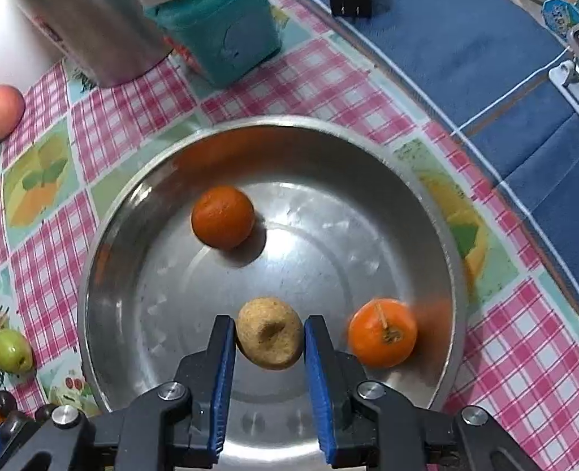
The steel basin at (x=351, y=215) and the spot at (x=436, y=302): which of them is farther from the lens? the steel basin at (x=351, y=215)
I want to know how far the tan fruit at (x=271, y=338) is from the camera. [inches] 5 in
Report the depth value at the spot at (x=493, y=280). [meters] 0.19 m
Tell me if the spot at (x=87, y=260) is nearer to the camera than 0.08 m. no
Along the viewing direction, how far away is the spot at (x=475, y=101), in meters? 0.22 m
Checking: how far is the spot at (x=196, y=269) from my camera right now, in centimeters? 23 cm
